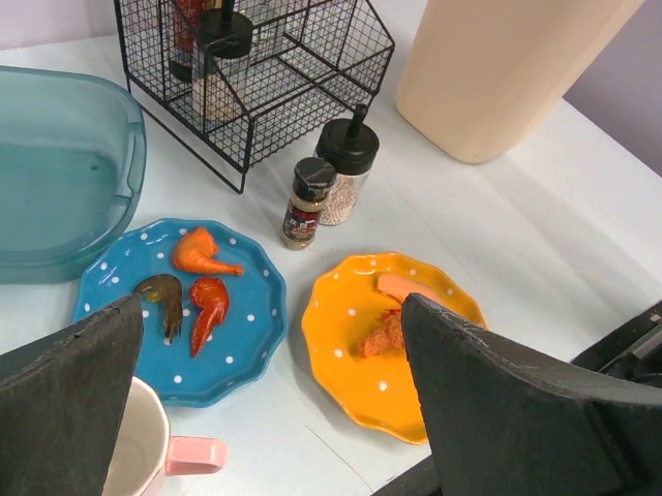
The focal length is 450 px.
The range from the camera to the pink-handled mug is 26.7 cm.
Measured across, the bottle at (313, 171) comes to 3.3 cm.
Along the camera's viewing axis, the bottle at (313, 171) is 42.6 cm out.
